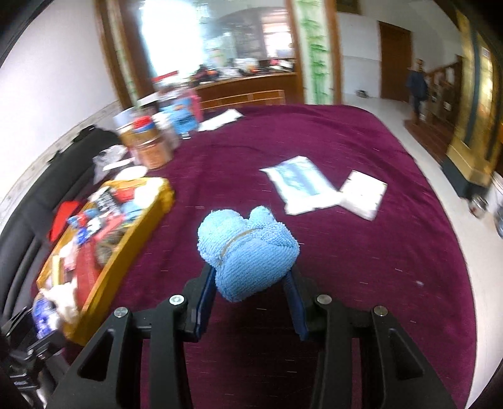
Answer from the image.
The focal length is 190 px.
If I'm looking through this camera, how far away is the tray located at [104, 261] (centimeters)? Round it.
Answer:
Approx. 22 cm.
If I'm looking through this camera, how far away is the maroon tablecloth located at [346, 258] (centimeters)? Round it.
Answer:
Approx. 21 cm.
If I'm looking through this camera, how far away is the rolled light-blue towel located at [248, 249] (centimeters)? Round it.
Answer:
Approx. 10 cm.
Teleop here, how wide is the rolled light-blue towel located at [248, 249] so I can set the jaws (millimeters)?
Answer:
Approx. 47 mm.
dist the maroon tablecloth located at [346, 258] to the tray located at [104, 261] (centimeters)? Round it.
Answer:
Approx. 34 cm.
